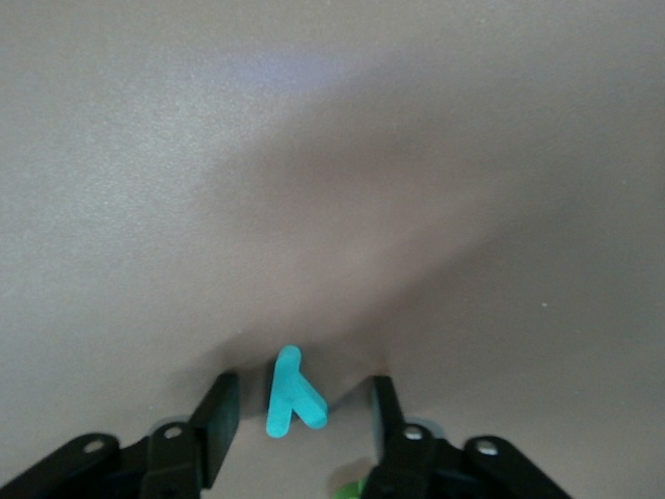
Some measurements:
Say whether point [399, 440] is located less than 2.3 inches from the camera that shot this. No.
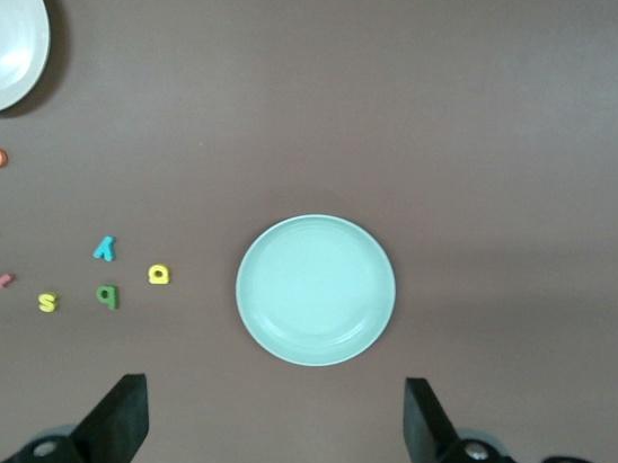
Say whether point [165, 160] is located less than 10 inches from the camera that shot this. No.
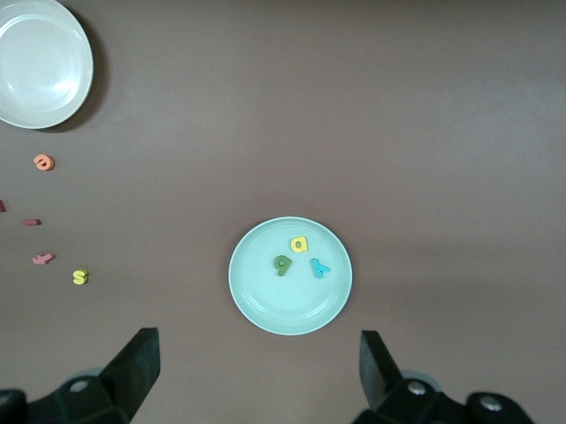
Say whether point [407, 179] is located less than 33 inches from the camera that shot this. Yes.
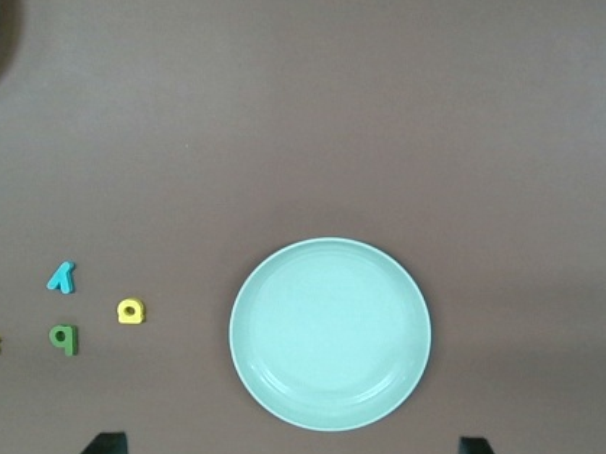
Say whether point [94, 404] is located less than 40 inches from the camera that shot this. Yes.
